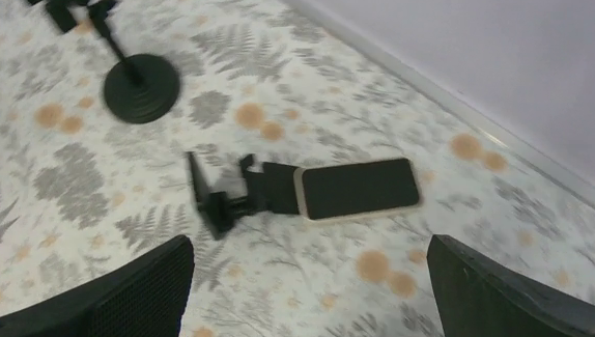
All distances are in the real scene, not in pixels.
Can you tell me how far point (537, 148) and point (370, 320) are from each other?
31.2 cm

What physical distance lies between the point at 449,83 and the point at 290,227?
0.29 m

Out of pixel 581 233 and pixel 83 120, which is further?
pixel 83 120

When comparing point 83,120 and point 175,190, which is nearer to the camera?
point 175,190

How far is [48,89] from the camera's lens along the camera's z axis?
668 millimetres

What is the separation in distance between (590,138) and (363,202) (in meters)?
0.27

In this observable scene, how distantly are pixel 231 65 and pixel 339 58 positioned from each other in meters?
0.16

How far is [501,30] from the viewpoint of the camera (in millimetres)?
488

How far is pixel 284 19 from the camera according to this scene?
27.35 inches

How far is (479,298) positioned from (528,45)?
458 mm

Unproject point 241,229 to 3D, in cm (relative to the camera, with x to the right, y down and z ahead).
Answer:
(-6.9, 7.6, 55.4)

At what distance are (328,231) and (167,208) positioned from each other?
20.6cm

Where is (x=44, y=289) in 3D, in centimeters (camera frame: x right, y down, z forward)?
(-30.4, 14.6, 54.1)

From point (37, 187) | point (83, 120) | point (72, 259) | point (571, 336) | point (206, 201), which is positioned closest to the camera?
point (571, 336)

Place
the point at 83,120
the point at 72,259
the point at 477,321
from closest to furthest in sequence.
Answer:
the point at 477,321 → the point at 72,259 → the point at 83,120

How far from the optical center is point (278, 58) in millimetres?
663

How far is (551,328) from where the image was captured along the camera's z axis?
0.07 m

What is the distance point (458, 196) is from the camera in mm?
552

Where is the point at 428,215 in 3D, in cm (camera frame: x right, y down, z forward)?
(16.2, 5.8, 54.4)

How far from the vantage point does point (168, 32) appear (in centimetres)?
69.9

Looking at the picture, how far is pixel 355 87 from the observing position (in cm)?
63.3

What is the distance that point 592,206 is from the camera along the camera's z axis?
53.5cm

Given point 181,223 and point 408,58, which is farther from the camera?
point 408,58
